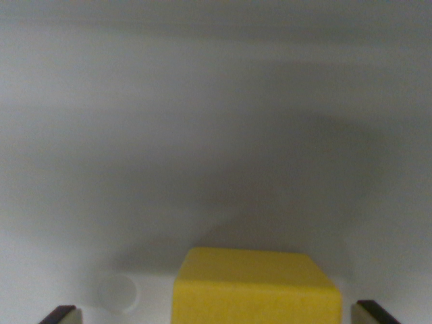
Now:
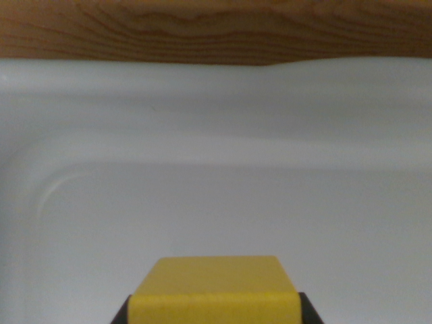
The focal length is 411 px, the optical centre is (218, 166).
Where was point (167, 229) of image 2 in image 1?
[100, 251]
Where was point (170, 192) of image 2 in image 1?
[108, 170]
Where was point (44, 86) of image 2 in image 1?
out of view
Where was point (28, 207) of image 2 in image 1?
out of view
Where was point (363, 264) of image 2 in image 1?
out of view
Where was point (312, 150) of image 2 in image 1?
[418, 82]
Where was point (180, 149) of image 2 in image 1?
[130, 78]
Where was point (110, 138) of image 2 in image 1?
out of view
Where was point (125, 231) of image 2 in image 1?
[10, 254]
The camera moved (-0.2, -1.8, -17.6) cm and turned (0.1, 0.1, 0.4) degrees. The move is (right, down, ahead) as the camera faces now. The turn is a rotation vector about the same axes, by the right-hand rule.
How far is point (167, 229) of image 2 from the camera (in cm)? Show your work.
In image 1: (100, 251)
Lens distortion: small
Corrected for the turn = (100, 251) rotated by (-0.1, -0.1, -0.4) degrees = (100, 253)
Parallax in x = 100 − 167 = -67 px
Pixels from centre = 100 − 218 = -118 px
Depth = (focal length × move right − pixels from centre × move ahead) ÷ parallax = (411 × (-0.2) − (-118) × (-17.6)) ÷ (-67) = (-82.2 − 2076.8) ÷ (-67) = -2159 ÷ (-67) = 32.2 cm
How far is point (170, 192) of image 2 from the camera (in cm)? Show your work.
In image 1: (108, 170)
Lens distortion: small
Corrected for the turn = (108, 170) rotated by (-0.1, -0.1, -0.4) degrees = (107, 171)
Parallax in x = 107 − 170 = -63 px
Pixels from centre = 107 − 218 = -111 px
Depth = (focal length × move right − pixels from centre × move ahead) ÷ parallax = (411 × (-0.2) − (-111) × (-17.6)) ÷ (-63) = (-82.2 − 1953.6) ÷ (-63) = -2035.8 ÷ (-63) = 32.3 cm
